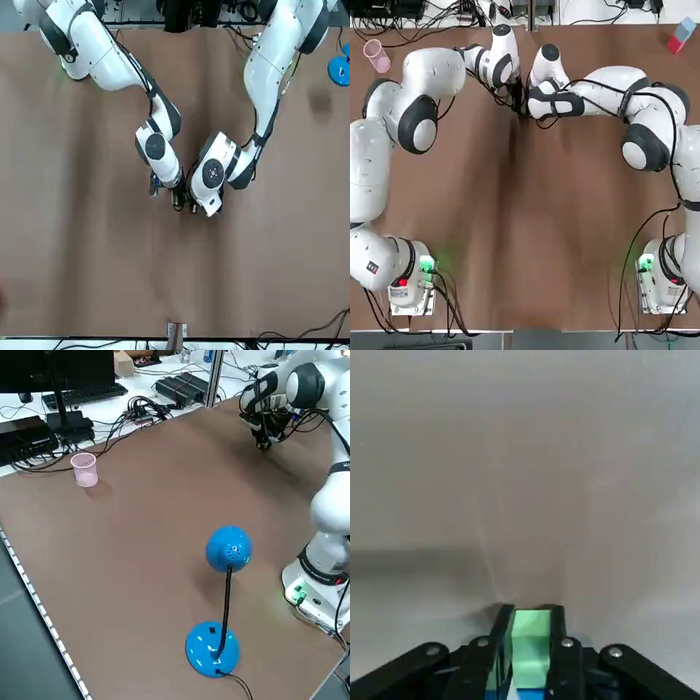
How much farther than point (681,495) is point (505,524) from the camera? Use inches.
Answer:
Around 0.9 in deeper.
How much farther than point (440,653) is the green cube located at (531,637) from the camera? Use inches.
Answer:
Around 1.3 in deeper.
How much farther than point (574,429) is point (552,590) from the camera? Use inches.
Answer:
Around 0.9 in deeper.
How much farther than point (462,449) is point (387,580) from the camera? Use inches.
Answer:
Around 1.2 in deeper.
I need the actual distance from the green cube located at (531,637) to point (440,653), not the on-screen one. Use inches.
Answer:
They're about 1.9 in apart.
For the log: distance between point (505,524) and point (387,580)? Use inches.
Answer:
My estimate is 3.3 in.
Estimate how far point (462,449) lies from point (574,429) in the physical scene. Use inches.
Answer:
approx 2.2 in
